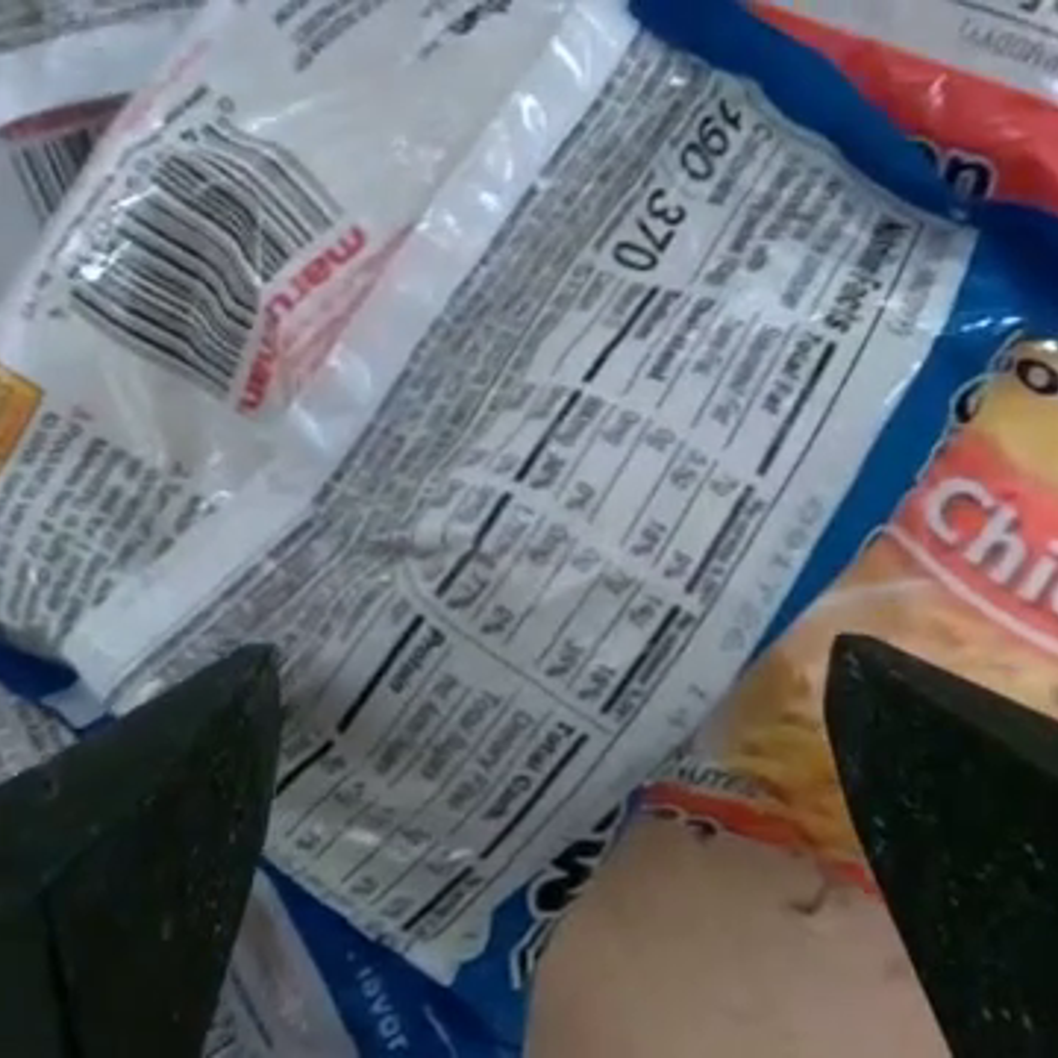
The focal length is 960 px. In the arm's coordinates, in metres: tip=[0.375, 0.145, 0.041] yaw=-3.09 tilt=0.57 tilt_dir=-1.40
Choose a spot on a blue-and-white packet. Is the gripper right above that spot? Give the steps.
Blue-and-white packet: at (495, 501)
Spot straight below the gripper: (556, 694)
Offset right in the picture ~ -0.006 m
Offset up in the picture ~ 0.019 m
Picture right, in the arm's axes = (cos(yaw), sin(yaw)) = (cos(-3.09), sin(-3.09)) = (-0.999, -0.052)
Picture up, in the arm's axes = (-sin(yaw), cos(yaw)) = (0.052, -0.999)
Move = offset right * picture right + offset up * picture up = -0.006 * (-0.999, -0.052) + 0.019 * (0.052, -0.999) = (0.007, -0.019) m
Goal = tip + move = (0.375, 0.145) + (0.007, -0.019) = (0.382, 0.126) m
Length of the move = sqrt(0.007**2 + (-0.019)**2) = 0.02025 m
Lined up (within 0.02 m)? 0.02025 >= 0.02, so no
